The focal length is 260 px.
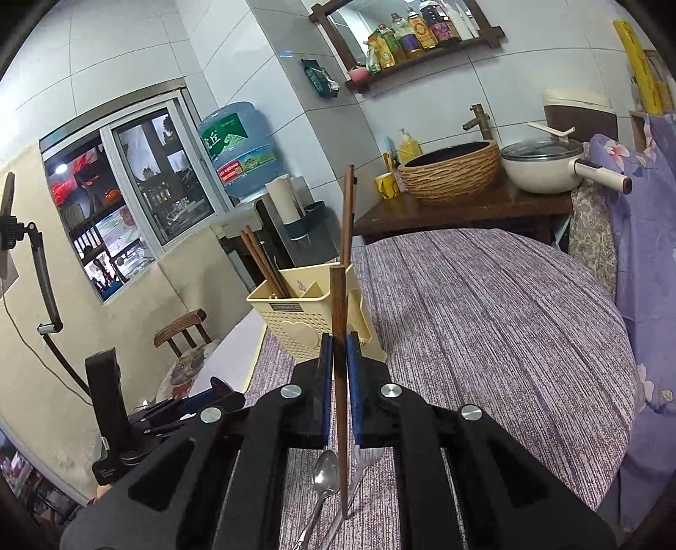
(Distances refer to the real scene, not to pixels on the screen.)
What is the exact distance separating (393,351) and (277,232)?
70.9 cm

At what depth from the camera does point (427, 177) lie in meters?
0.724

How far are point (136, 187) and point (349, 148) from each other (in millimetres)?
960

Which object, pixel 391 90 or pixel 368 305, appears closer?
pixel 368 305

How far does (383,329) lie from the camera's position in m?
0.410

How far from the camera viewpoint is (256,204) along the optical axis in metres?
0.873

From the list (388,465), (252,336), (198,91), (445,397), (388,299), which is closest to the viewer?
(388,465)

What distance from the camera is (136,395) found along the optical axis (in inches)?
28.70

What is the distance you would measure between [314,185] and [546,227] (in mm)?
871

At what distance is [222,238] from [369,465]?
43.82 inches

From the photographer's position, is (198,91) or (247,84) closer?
(247,84)

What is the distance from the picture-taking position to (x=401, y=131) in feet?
3.418

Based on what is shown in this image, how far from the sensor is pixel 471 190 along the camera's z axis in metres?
0.699

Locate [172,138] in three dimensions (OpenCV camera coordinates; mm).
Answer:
(-805, -661, 946)

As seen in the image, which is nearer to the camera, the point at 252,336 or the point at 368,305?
the point at 368,305

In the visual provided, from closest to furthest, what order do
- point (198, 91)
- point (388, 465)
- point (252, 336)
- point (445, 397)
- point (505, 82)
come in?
1. point (388, 465)
2. point (445, 397)
3. point (252, 336)
4. point (505, 82)
5. point (198, 91)

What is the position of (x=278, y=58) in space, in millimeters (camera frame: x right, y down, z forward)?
(-231, -838, 729)

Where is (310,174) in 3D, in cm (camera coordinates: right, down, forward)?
(-11.5, -41.2, 101.1)

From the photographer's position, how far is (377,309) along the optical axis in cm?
46.4

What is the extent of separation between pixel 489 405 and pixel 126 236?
4.744 feet

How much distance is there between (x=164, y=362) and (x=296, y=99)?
1167 mm

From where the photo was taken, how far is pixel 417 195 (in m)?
0.832

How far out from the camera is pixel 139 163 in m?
0.849
